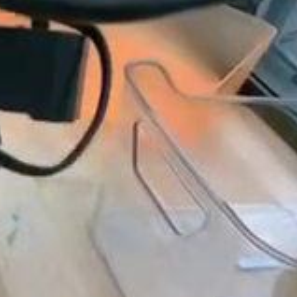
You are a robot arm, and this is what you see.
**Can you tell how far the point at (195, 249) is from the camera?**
41.2 centimetres.

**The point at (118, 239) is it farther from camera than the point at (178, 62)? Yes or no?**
No.

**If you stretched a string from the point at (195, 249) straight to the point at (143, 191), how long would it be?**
6.0 centimetres.

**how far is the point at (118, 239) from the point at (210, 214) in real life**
7.9 centimetres.

